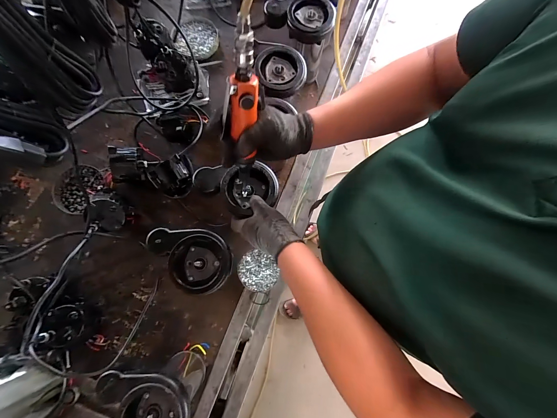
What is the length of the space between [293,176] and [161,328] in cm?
51.5

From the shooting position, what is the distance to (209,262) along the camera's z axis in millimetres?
488

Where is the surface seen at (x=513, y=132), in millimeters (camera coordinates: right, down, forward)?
(184, -60, 193)

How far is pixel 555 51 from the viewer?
0.18m

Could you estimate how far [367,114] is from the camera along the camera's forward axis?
1.318ft

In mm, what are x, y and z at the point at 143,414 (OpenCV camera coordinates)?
(-239, 362, 435)

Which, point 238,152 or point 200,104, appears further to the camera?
point 200,104

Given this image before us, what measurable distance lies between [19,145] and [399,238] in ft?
1.20

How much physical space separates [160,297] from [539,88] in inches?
29.11

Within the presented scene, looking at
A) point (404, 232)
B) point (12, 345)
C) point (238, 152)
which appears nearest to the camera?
point (404, 232)

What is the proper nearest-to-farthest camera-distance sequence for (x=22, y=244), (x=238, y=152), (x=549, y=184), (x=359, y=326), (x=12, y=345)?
(x=549, y=184) → (x=359, y=326) → (x=238, y=152) → (x=12, y=345) → (x=22, y=244)

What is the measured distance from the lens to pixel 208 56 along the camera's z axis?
30.06 inches

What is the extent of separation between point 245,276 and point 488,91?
21.90 inches

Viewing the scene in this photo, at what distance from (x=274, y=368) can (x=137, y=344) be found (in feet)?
2.91

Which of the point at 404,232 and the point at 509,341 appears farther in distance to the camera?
the point at 404,232

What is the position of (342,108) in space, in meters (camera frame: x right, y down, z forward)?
(0.102, -0.161, 0.396)

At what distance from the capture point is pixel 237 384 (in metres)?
0.59

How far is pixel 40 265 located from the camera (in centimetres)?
65.4

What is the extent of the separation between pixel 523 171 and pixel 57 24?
1.840 feet

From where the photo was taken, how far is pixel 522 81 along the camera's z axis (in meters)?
0.20

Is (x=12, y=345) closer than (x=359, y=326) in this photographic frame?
No

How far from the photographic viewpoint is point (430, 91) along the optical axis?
14.52 inches

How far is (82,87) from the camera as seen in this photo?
1.094ft
